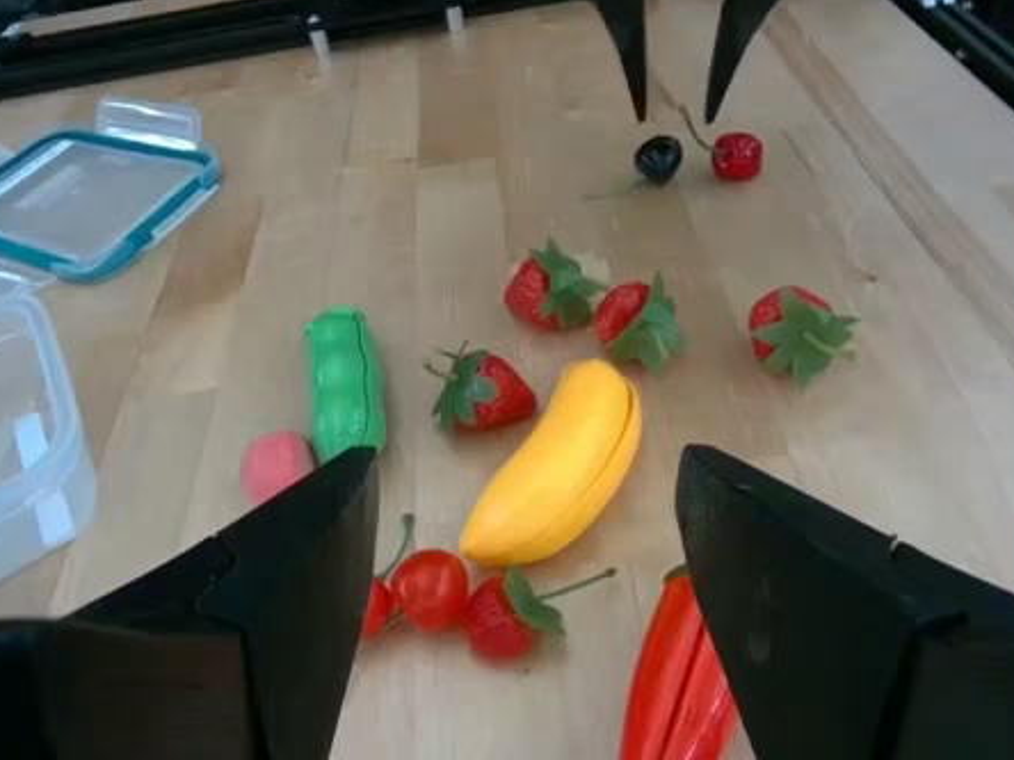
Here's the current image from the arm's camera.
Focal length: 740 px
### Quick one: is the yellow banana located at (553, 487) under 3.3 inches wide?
yes

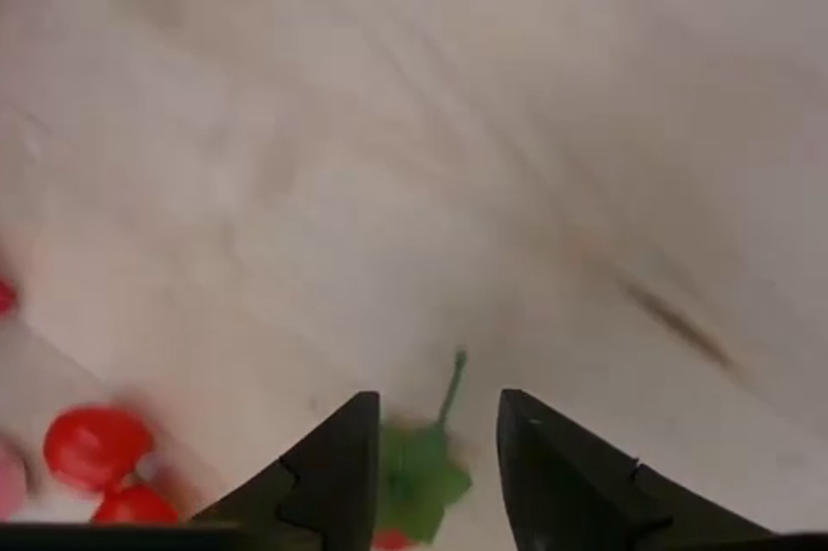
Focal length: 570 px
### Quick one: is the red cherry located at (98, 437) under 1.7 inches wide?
yes

